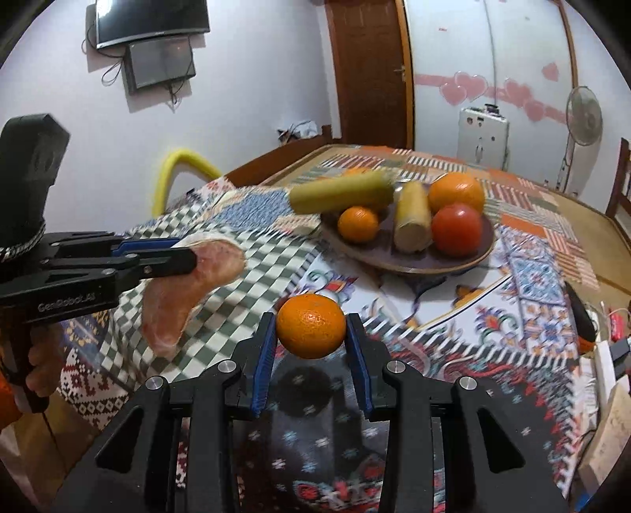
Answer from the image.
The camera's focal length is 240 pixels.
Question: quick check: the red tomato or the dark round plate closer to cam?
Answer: the red tomato

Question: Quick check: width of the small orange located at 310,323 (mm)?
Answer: approximately 32 mm

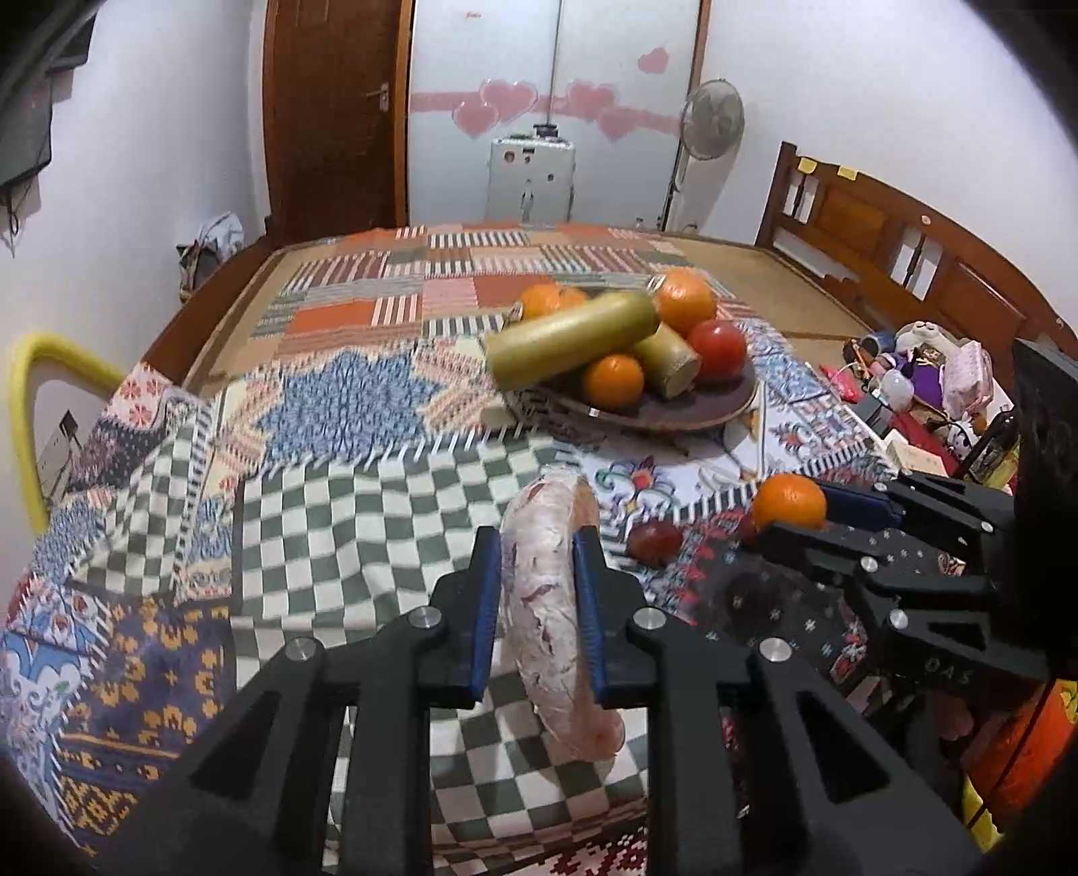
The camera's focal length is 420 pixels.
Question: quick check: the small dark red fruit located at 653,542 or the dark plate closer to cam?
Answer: the small dark red fruit

